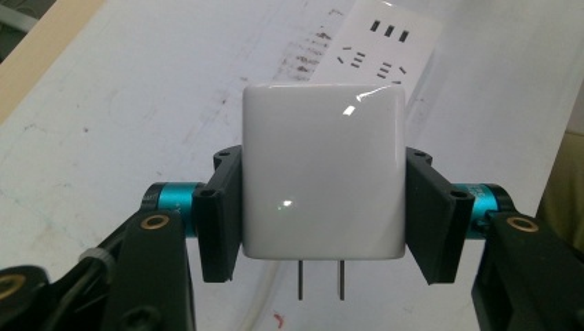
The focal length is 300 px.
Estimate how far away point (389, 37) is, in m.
0.27
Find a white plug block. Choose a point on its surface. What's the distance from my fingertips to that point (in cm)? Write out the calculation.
Where the fingertips would meet: at (317, 185), depth ≈ 11.4 cm
White plug block: at (386, 37), depth ≈ 27.4 cm
Ahead = object depth - fingertip depth = 27.4 - 11.4 = 16.0 cm
Right of the fingertips ≈ 7.7 cm
Down from the fingertips ≈ -12.5 cm
Straight-line distance = sqrt(ahead^2 + right^2 + down^2) = sqrt(16.0^2 + 7.7^2 + (-12.5)^2) = 21.7 cm
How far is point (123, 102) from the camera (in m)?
0.32
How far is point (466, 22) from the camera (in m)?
0.30
